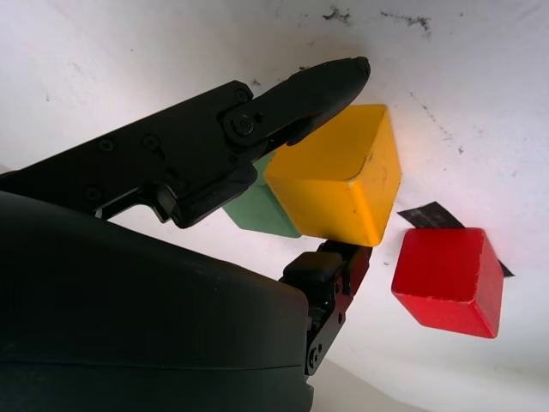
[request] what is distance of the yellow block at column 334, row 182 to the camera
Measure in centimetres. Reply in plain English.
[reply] The estimated depth of the yellow block at column 334, row 182 from the camera is 13.5 cm.
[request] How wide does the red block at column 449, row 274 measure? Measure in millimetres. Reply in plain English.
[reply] The red block at column 449, row 274 is roughly 65 mm across.
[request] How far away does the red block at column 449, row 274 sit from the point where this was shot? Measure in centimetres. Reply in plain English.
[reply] From the viewpoint of this photo, the red block at column 449, row 274 is 18.6 cm away.
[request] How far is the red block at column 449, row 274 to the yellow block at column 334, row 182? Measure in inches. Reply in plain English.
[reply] As the crow flies, the red block at column 449, row 274 to the yellow block at column 334, row 182 is 3.9 in.
